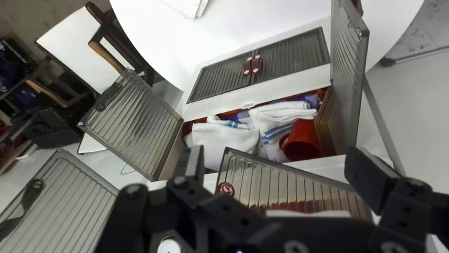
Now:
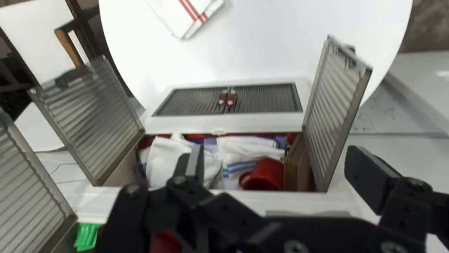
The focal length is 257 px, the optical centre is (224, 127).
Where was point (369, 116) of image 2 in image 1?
[428, 28]
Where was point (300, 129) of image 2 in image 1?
[328, 83]
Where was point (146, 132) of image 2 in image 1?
[184, 120]
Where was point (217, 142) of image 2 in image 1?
[250, 114]
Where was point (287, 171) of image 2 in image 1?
[319, 131]
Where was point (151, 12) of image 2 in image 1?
[158, 0]
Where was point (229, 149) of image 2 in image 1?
[262, 119]
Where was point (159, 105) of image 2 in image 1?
[191, 90]
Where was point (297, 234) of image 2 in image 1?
on the gripper
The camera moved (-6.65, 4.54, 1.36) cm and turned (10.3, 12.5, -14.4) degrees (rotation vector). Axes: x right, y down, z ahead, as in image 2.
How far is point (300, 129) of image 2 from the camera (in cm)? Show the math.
Same point in image 1: (328, 83)
Lens distortion: small
Corrected for the turn = (328, 83) rotated by (-10.3, -12.5, 14.4) degrees = (269, 149)
Shift in x = 269 - 300 = -31 px
Pixels from centre = 269 - 224 = 45 px
Depth = (focal length * move right - pixels from centre * move ahead) / shift = (257 * (-6.65) - 45 * 1.36) / (-31) = (-1709.05 - 61.2) / (-31) = -1770.25 / (-31) = 57.1 cm
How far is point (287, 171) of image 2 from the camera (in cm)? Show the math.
Same point in image 1: (319, 131)
Lens distortion: small
Corrected for the turn = (319, 131) rotated by (-10.3, -12.5, 14.4) degrees = (252, 192)
Shift in x = 252 - 287 = -35 px
Pixels from centre = 252 - 224 = 28 px
Depth = (focal length * move right - pixels from centre * move ahead) / shift = (257 * (-6.65) - 28 * 1.36) / (-35) = (-1709.05 - 38.08) / (-35) = -1747.13 / (-35) = 49.9 cm
